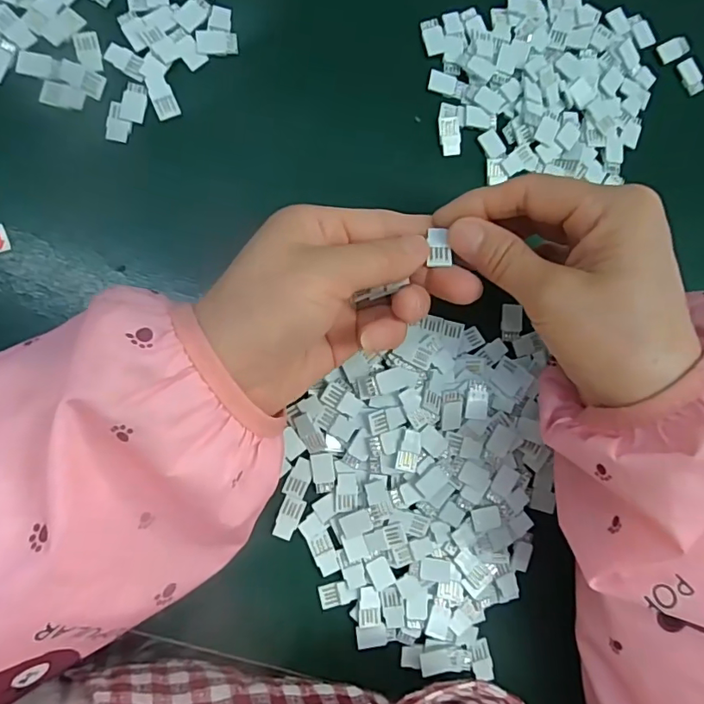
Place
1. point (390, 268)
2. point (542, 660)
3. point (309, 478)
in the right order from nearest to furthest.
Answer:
point (390, 268), point (309, 478), point (542, 660)

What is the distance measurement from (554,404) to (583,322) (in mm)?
51

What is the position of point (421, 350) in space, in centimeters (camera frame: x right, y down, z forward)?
(3.6, -0.1, 27.0)

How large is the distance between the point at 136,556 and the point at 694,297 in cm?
26.5

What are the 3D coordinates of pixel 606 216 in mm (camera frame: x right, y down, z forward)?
(98, -52, 201)

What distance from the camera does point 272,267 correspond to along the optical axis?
0.20 metres

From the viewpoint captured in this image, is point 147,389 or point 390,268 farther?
point 390,268

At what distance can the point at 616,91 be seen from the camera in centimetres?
30.9

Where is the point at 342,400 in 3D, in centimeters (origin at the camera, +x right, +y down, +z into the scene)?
(-0.5, 2.5, 26.5)

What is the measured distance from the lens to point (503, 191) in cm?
22.9

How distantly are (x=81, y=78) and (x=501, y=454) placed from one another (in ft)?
0.94

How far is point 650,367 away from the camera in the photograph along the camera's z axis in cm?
19.2

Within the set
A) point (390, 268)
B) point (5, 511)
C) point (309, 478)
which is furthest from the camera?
point (309, 478)

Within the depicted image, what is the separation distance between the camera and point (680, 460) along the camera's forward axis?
177mm

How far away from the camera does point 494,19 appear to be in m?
0.30

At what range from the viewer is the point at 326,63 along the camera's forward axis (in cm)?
29.2

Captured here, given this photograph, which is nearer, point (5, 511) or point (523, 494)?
point (5, 511)

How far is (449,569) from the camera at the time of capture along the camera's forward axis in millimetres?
270

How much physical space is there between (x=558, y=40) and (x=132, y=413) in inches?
12.15

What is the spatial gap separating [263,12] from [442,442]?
250 millimetres

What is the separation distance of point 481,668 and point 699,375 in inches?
7.50

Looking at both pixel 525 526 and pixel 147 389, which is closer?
pixel 147 389

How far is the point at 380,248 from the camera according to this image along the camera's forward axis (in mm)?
223
